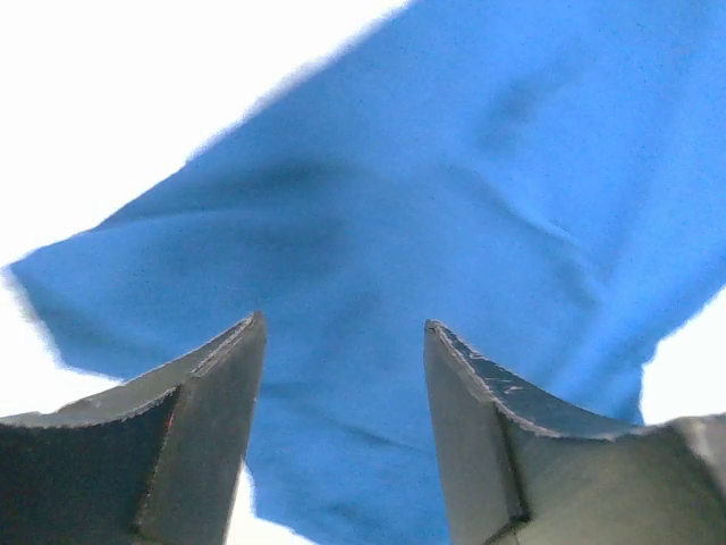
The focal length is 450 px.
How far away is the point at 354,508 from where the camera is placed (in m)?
0.278

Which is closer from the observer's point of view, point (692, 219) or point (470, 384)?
point (470, 384)

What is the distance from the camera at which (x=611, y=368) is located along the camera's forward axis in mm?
319

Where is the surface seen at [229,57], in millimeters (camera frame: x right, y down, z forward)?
(-61, -100, 203)

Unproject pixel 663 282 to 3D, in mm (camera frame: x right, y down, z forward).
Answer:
(217, 5, 317)

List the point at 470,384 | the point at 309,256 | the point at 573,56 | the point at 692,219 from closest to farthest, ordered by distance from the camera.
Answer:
the point at 470,384 < the point at 309,256 < the point at 573,56 < the point at 692,219

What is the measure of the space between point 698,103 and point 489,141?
160 millimetres

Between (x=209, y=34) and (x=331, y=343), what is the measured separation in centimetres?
16.3

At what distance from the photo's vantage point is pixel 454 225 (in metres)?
0.256

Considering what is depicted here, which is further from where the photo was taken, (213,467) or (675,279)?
(675,279)

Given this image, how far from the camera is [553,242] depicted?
280 mm

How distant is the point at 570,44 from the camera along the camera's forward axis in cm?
25.3

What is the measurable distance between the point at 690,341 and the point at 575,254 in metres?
0.142

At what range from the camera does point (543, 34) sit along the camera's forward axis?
0.247 m

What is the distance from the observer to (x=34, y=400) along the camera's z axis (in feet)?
0.689

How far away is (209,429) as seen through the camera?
0.312ft

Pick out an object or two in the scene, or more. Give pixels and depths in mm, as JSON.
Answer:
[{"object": "navy blue t-shirt", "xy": [454, 285], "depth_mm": 265}]

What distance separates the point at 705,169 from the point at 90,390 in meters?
0.405
